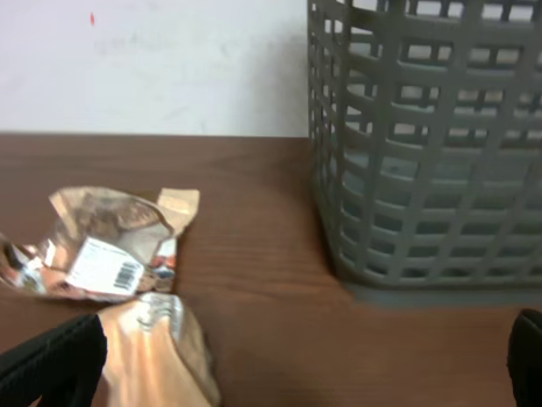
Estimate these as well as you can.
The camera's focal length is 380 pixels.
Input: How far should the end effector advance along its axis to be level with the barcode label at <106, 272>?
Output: 16.6 cm
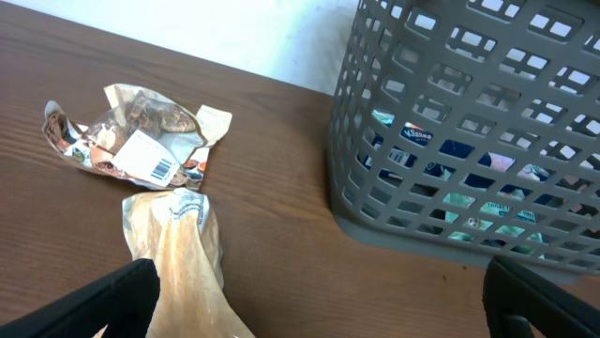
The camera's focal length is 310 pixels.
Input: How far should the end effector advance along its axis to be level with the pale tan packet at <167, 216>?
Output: 11.1 cm
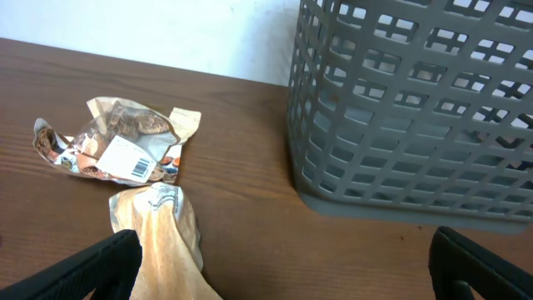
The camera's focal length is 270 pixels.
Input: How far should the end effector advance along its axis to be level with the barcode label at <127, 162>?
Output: 17.0 cm
